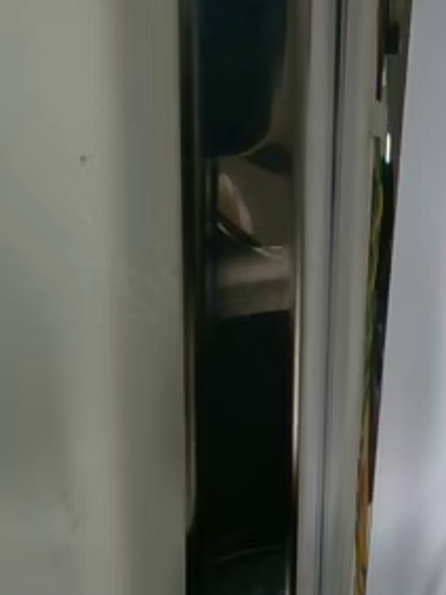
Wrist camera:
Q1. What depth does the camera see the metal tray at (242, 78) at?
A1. The camera is 0.073 m from the metal tray at (242, 78).

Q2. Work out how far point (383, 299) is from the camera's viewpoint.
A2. It's roughly 0.112 m from the lens.

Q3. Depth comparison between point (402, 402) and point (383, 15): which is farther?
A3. Point (402, 402), I'd say.

